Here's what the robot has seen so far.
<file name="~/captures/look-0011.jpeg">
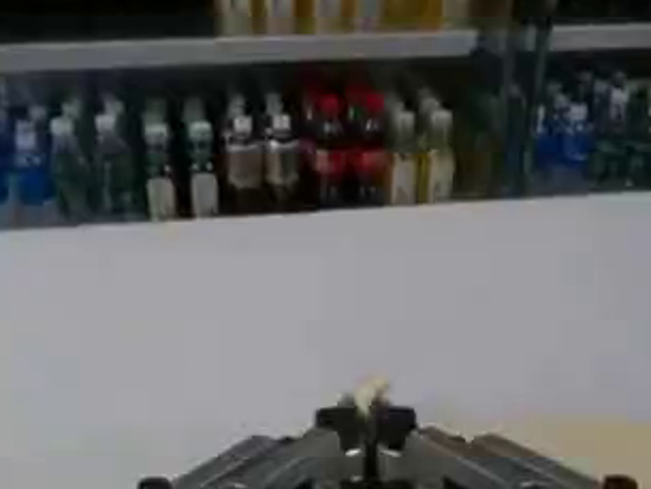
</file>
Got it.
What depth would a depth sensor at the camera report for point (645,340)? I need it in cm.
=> ~35.6 cm
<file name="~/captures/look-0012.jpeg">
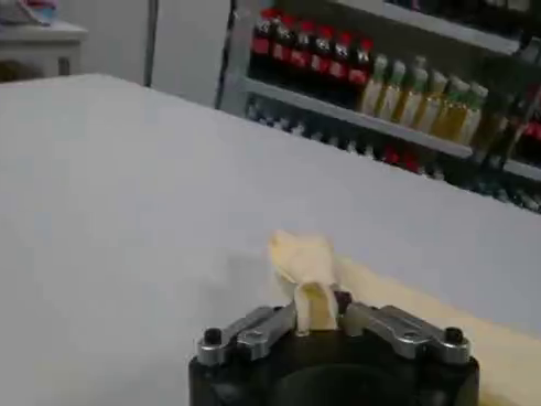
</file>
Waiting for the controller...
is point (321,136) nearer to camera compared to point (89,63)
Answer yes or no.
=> Yes
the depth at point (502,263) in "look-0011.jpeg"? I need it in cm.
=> ~41.7 cm
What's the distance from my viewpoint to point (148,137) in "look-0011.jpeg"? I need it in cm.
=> ~118.5 cm
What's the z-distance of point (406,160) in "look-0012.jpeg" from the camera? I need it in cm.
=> ~136.0 cm
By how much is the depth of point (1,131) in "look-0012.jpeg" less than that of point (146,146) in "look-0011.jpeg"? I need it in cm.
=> 80.7 cm
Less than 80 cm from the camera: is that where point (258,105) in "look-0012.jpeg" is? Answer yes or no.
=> No
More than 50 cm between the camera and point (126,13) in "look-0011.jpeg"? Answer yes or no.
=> Yes
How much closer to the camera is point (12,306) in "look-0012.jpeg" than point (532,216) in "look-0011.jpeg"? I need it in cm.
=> 26.1 cm
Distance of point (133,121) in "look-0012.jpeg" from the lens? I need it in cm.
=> ~49.7 cm
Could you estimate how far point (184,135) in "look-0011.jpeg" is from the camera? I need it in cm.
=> ~121.5 cm
